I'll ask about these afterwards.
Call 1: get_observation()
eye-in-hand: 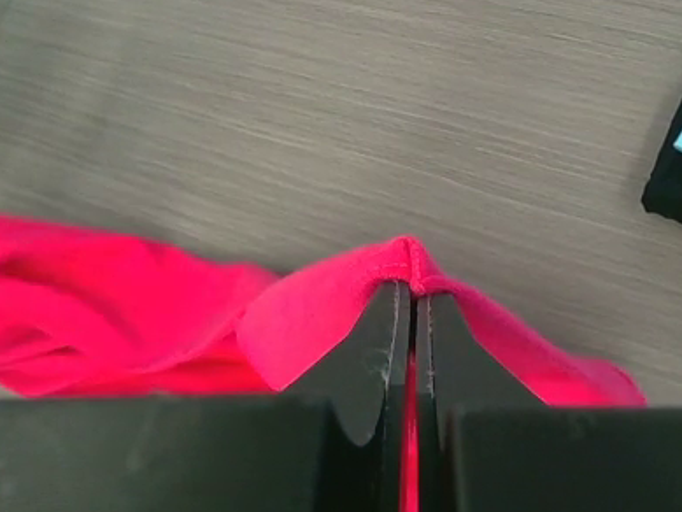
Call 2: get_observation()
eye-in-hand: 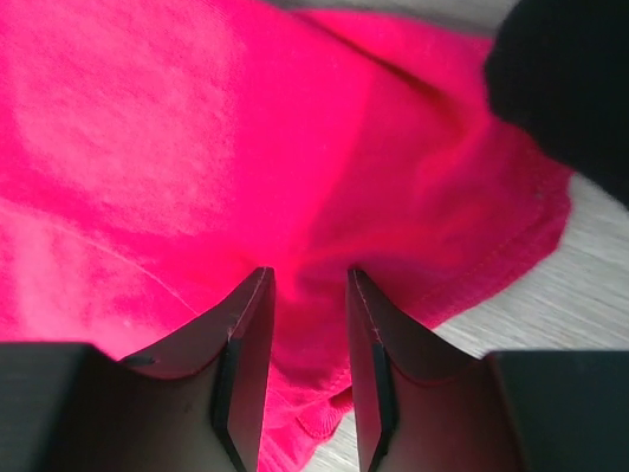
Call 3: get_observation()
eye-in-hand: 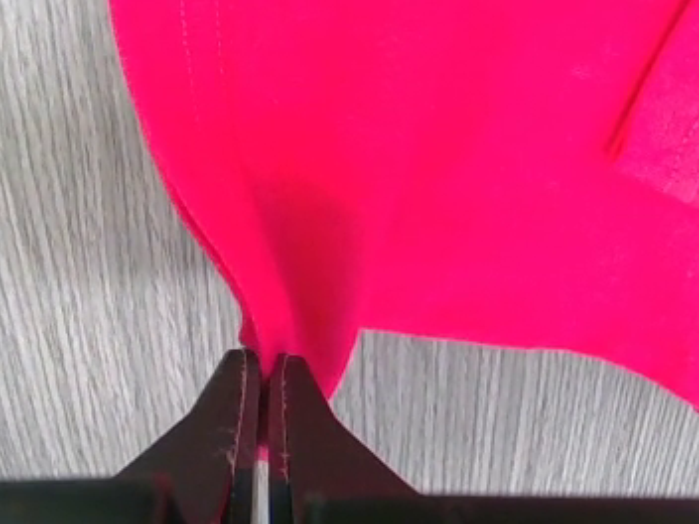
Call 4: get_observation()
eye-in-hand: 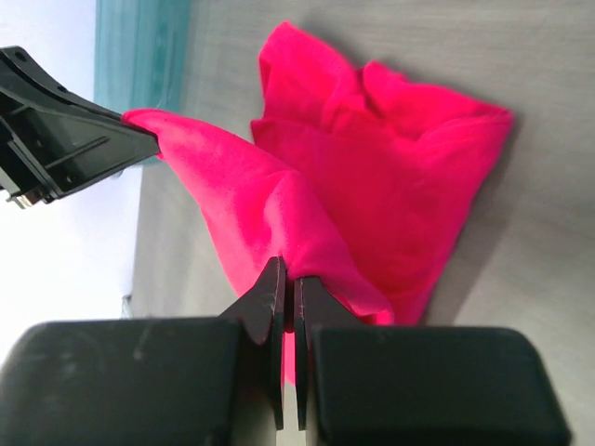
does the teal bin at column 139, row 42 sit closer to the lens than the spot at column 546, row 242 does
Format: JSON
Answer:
{"result": false}
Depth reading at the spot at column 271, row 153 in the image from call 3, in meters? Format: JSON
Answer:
{"result_m": 0.175}
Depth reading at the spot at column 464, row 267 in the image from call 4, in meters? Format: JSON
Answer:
{"result_m": 0.199}
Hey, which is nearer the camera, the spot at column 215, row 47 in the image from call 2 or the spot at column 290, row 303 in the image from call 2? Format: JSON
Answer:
{"result": "spot at column 215, row 47 in the image from call 2"}
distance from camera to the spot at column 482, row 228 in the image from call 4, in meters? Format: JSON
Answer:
{"result_m": 0.191}
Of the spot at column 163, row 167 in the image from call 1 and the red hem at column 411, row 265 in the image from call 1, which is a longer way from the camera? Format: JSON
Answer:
{"result": "spot at column 163, row 167 in the image from call 1"}
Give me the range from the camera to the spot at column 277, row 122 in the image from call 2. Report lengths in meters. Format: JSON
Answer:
{"result_m": 0.137}
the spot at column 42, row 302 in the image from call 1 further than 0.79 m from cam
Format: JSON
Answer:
{"result": false}
